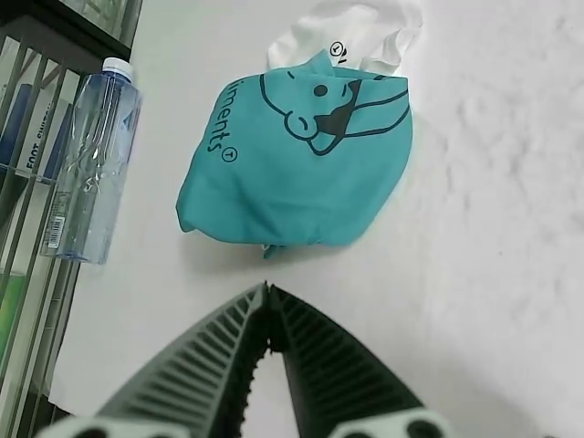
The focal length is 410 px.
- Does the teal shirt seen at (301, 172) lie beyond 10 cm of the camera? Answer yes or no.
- Yes.
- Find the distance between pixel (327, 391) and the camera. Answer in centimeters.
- 8.9 cm or so.
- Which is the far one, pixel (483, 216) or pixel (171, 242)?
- Pixel (171, 242), it's more distant.
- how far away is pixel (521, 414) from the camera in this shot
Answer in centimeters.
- Pixel (521, 414) sits about 22.5 cm away.
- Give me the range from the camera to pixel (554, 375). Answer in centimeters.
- About 22.2 cm.
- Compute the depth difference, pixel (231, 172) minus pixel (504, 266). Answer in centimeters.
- My estimate is 5.0 cm.
